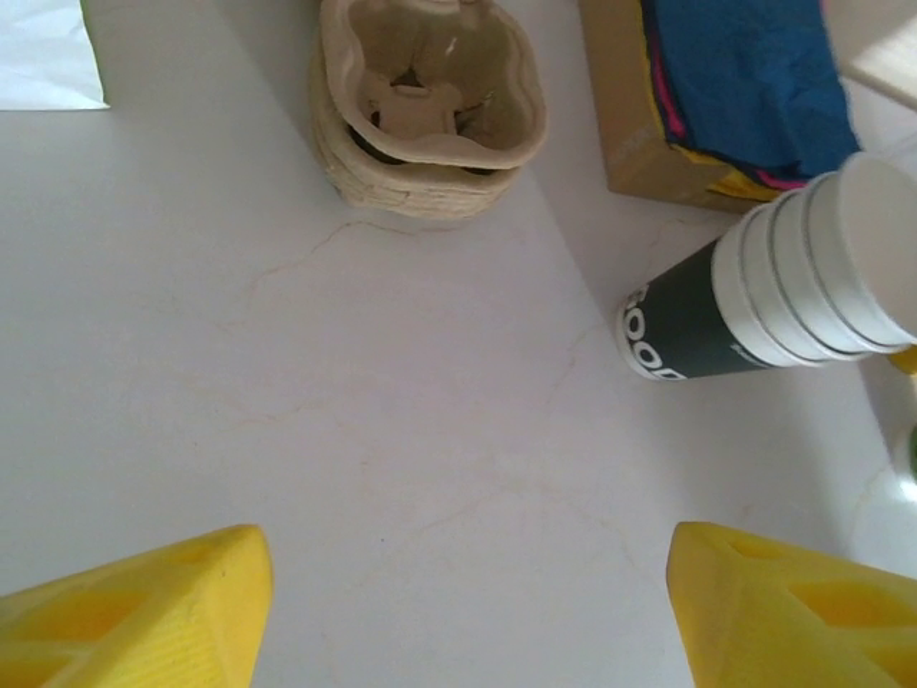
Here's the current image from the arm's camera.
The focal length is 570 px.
Question: which way in the cam pic up or down so the jaws face the brown box near (645, 165)
Answer: up

Question: How far to the side of the end effector does the brown box near (645, 165) lie in centimeters? A rough figure will do.
Answer: 12 right

Question: Tool tip moves 80 cm along its heading. Still short of the brown box near (645, 165) afterwards?
Answer: No.

